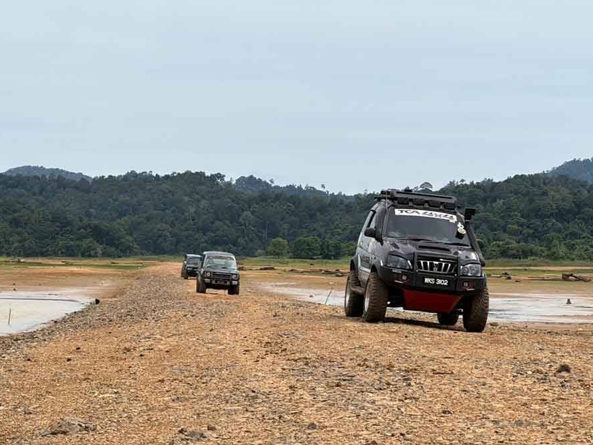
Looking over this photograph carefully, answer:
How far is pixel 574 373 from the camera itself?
1111cm

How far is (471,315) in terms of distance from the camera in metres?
17.8

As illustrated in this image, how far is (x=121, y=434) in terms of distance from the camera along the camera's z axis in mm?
8463

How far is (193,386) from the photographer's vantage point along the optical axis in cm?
1088

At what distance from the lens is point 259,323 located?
19.3 m

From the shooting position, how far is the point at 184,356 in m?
13.9

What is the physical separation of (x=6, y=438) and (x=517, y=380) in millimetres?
5640

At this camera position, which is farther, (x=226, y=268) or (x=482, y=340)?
(x=226, y=268)

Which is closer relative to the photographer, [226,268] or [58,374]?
[58,374]

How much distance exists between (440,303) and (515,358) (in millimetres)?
5241

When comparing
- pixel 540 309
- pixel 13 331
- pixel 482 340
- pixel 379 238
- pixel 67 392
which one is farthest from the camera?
pixel 540 309

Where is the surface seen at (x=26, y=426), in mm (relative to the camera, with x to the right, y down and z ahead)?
(-2710, 2041, 9165)

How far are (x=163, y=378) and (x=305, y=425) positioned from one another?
376 cm

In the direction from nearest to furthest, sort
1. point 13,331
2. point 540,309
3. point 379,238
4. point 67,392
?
point 67,392 < point 379,238 < point 13,331 < point 540,309

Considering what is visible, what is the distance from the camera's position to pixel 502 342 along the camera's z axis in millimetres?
15143

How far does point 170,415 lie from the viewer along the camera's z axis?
30.2 feet

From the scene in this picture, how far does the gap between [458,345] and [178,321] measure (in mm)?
8797

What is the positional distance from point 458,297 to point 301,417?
9477 millimetres

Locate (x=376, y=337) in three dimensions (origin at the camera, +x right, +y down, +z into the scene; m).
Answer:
(1.30, 1.87, 14.91)

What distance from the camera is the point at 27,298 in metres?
39.1

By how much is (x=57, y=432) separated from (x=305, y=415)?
7.69 feet

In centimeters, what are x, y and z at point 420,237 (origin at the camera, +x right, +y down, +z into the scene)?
(256, 31, 1889)
